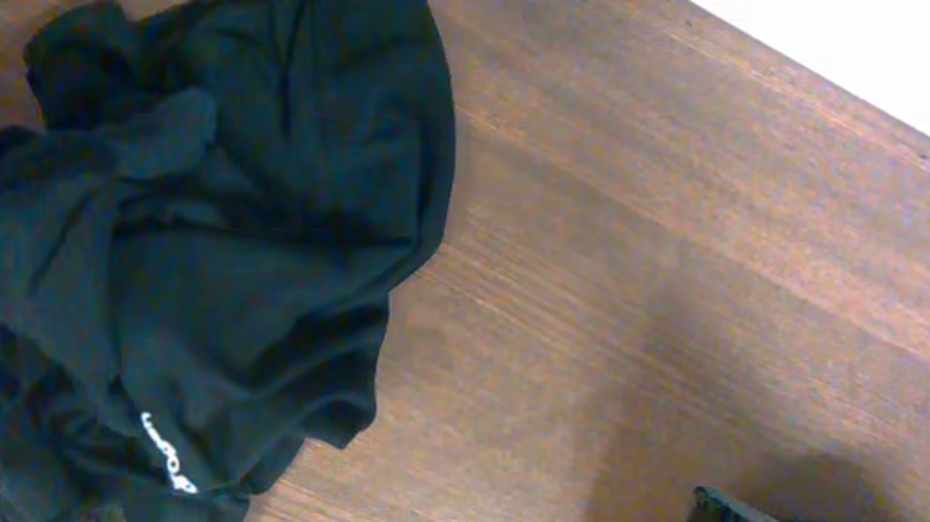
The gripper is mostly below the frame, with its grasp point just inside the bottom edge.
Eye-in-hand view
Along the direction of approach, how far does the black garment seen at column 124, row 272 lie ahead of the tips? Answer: 151 millimetres
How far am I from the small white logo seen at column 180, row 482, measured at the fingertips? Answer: 216 millimetres
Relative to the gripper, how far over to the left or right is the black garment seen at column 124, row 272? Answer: Left: 119 millimetres
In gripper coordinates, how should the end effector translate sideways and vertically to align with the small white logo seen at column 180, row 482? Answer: Left: 111 millimetres, then down: 120 millimetres
